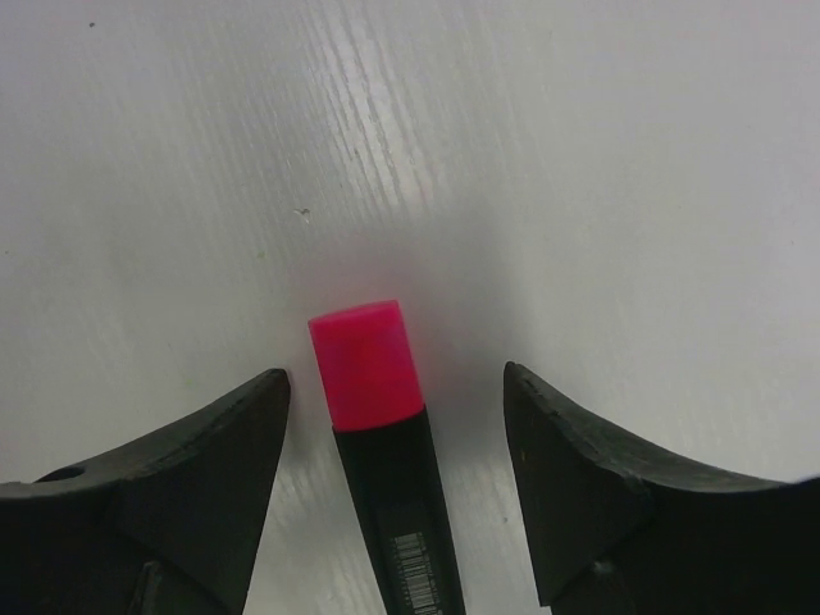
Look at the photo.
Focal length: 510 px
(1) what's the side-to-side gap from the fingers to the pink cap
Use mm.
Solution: left 9 mm
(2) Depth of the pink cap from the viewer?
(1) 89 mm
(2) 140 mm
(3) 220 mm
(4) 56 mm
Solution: 2
